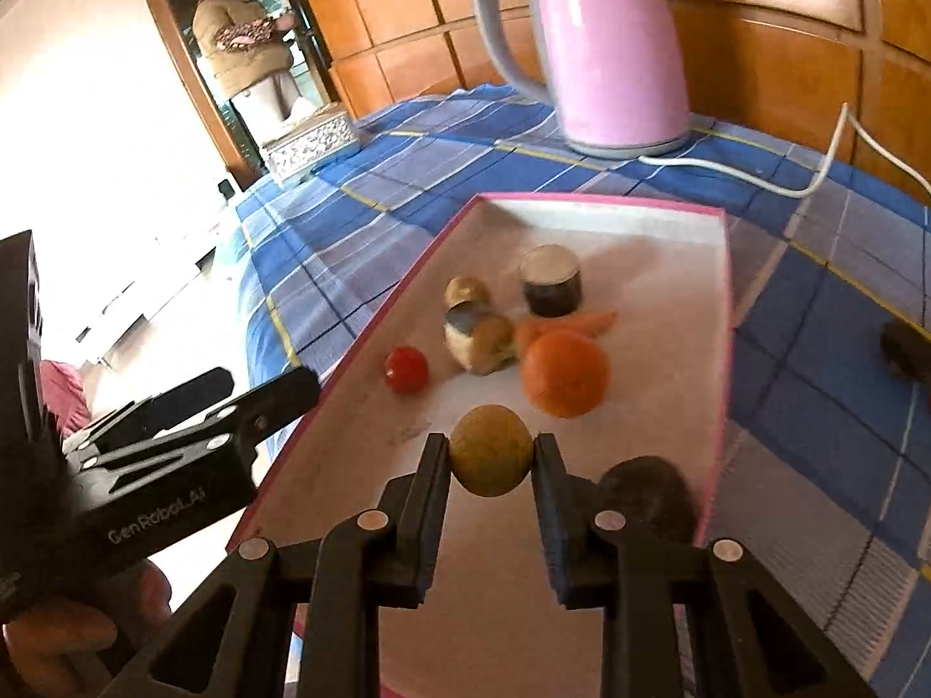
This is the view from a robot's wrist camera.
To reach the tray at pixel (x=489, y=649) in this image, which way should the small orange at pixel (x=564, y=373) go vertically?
Down
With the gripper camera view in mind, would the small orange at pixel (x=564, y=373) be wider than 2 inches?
Nope
